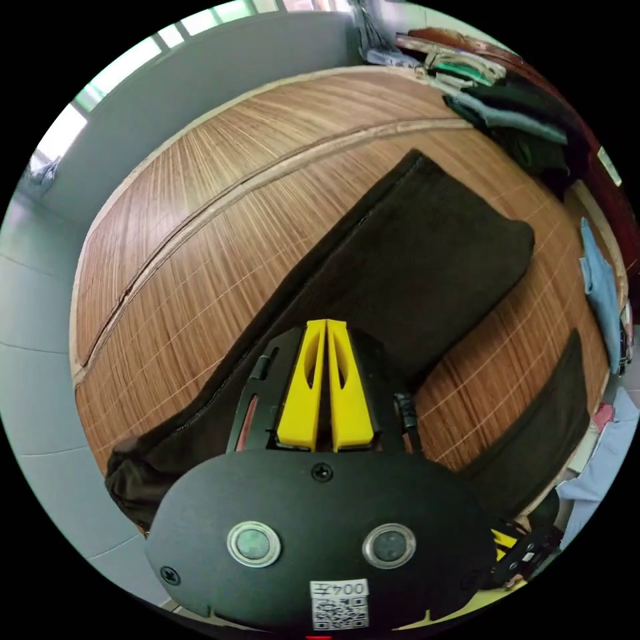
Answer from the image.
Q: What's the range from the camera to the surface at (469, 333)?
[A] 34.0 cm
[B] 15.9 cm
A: B
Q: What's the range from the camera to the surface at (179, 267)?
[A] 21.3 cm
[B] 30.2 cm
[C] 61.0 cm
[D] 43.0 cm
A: A
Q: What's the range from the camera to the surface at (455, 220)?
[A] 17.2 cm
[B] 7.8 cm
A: A
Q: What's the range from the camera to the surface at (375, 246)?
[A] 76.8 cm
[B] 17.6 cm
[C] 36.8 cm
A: B
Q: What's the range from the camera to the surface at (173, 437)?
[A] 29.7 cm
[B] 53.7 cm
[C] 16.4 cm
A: C
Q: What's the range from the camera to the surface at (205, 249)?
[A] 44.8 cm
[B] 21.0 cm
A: B
